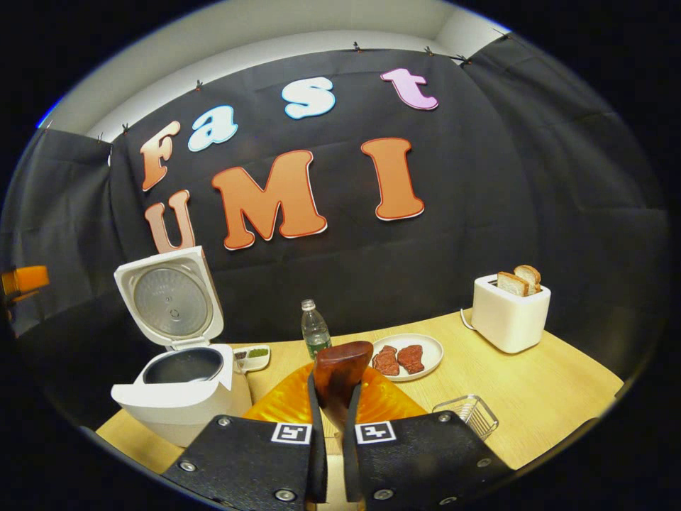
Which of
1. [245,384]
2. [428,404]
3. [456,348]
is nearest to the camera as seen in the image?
[428,404]

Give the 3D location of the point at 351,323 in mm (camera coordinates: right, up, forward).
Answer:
(40, -269, 756)

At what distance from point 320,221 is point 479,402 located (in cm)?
68.0

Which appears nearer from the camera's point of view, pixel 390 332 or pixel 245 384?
pixel 245 384

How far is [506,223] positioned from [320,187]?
0.67 meters

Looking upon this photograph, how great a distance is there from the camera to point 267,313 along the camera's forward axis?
764mm

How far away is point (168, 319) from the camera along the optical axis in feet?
1.32

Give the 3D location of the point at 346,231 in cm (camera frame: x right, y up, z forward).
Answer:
(1.9, 8.6, 70.5)

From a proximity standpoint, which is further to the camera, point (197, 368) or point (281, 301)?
point (281, 301)

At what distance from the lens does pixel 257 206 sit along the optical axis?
0.69 metres

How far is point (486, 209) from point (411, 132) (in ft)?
1.28

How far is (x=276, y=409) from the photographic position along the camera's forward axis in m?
0.07

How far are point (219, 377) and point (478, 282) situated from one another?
25.05 inches

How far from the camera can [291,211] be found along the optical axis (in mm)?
694

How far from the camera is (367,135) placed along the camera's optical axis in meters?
0.65

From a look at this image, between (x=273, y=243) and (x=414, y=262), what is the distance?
1.521 feet

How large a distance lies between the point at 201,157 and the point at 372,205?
0.67 meters

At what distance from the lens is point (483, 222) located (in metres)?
0.66

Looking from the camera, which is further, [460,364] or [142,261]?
[460,364]

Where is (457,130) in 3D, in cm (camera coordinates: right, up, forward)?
(42.3, 50.9, 61.8)

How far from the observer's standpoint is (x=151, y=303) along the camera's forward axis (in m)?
0.37

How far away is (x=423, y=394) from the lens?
35.3cm

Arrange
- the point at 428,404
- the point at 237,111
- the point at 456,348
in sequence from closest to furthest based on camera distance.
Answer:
the point at 428,404 → the point at 456,348 → the point at 237,111
